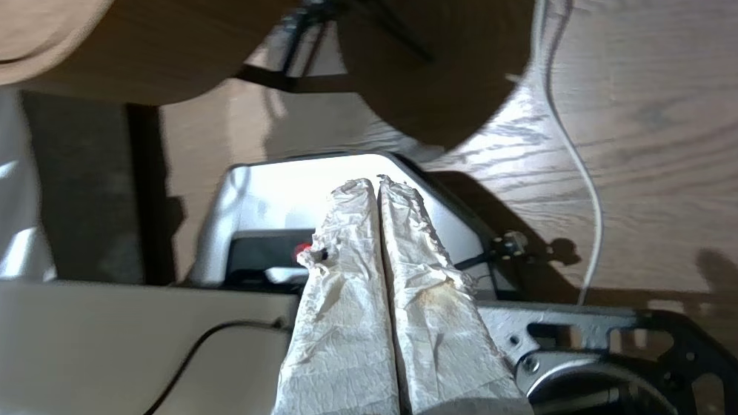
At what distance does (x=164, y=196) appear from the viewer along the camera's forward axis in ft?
3.539

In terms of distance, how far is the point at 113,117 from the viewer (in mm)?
942

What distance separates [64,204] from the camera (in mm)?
835

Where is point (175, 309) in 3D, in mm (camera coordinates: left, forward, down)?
(139, 329, 73)

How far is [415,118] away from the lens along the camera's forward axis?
858 mm

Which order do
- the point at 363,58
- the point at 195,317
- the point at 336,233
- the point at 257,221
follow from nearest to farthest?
the point at 336,233 < the point at 195,317 < the point at 257,221 < the point at 363,58

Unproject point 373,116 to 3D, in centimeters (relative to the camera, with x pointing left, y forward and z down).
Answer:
(-0.4, 88.9, -16.7)

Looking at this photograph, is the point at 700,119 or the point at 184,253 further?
the point at 184,253

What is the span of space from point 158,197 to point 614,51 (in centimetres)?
93.0

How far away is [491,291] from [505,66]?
0.397m

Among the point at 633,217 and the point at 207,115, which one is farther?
the point at 207,115

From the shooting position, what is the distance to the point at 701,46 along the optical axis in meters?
0.685

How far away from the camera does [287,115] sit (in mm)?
955

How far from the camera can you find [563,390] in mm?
320

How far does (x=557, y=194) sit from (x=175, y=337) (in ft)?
2.090

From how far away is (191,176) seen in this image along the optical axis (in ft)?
3.428

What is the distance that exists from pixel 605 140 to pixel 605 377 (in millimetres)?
524

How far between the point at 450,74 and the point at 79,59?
622 mm

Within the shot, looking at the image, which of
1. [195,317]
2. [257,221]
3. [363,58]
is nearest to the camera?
[195,317]

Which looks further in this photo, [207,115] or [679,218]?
[207,115]

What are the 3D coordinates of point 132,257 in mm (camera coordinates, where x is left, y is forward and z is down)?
(499, 961, 105)

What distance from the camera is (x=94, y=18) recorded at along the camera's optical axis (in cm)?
28.8

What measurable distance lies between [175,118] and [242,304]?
815 mm
